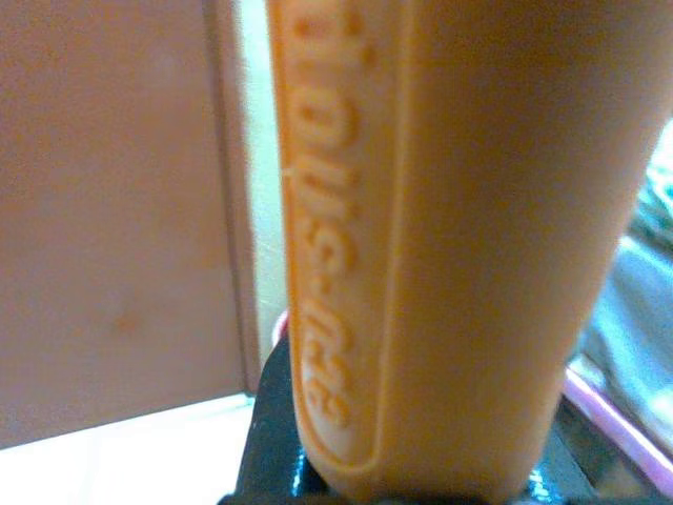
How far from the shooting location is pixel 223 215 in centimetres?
77.8

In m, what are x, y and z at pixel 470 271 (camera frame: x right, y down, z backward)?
(0.015, 0.003, -0.049)

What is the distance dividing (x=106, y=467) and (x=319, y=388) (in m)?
1.012

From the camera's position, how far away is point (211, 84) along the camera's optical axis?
66.3 cm

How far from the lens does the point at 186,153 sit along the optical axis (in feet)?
2.303

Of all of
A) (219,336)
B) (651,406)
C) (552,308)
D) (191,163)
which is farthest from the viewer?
(219,336)

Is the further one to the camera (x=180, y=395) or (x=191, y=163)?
(x=180, y=395)

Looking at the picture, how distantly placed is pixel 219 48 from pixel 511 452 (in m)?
0.700

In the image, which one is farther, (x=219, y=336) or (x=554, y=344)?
(x=219, y=336)

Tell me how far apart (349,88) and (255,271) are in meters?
0.833

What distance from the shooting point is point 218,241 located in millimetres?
800

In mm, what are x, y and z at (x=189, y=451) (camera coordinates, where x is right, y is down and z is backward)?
(-320, 429, -892)

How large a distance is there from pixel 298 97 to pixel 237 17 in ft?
2.213

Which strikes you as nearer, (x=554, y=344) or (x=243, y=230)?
(x=554, y=344)

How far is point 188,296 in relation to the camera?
83.2cm

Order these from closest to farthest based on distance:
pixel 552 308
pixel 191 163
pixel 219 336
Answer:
pixel 552 308 < pixel 191 163 < pixel 219 336

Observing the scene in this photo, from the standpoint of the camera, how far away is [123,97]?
2.053ft

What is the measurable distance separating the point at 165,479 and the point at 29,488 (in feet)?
0.820

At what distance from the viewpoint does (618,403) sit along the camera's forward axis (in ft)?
1.979

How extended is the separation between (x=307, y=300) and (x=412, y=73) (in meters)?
0.034

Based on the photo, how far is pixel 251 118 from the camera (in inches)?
27.94

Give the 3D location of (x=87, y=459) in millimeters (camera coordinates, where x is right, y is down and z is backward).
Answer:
(-521, 433, -865)

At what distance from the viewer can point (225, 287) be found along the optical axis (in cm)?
85.3
